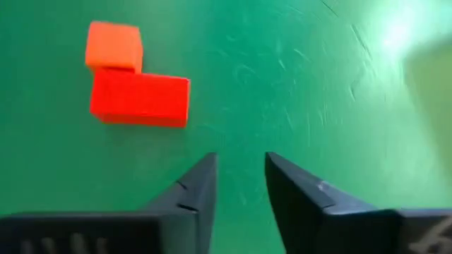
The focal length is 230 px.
(1) If the picture loses rows of pixels from its top, does the orange-red cube at (x=114, y=45) outlast the red bar?
Solution: No.
(2) Seen from the wrist camera, if the arm fetches the red bar and brings it back to the gripper's starting point, is the trip out a move to the left?
Solution: Yes.
(3) If someone blew on the red bar from the side facing the middle of the photo, which way would it drift in the image, left or right?
Solution: Left.
(4) To bring the orange-red cube at (x=114, y=45) to the middle of the view, should the viewport pan left or right?
Solution: Left.
(5) Going by the picture, should the orange-red cube at (x=114, y=45) be shifted left or right to make it less off-centre?
Solution: Right.
(6) If the items were numbered upward starting from the bottom of the picture, which of the red bar or the orange-red cube at (x=114, y=45) gets the larger number?
Solution: The orange-red cube.
